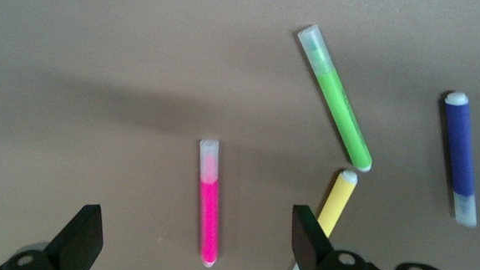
Operator: how should u move the fingers to reach the blue marker near 457,103 (side, height, depth)
In inches, please. Roughly is fine.
Robot: right: 8; up: 2; forward: 4
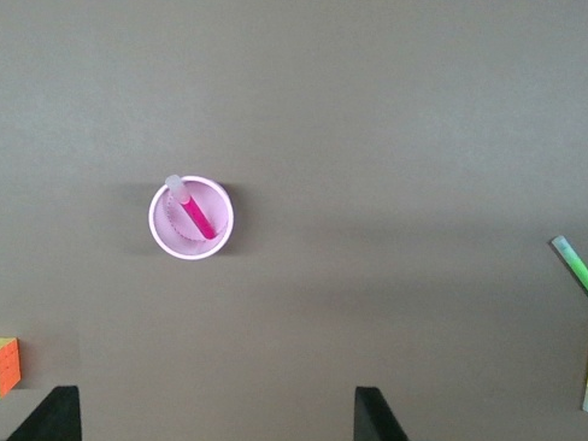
Operator: how should u move the fingers to reach the pink cup (side, height, depth)
In inches, please. Roughly is fine.
Robot: left: 3; up: 1; forward: 17
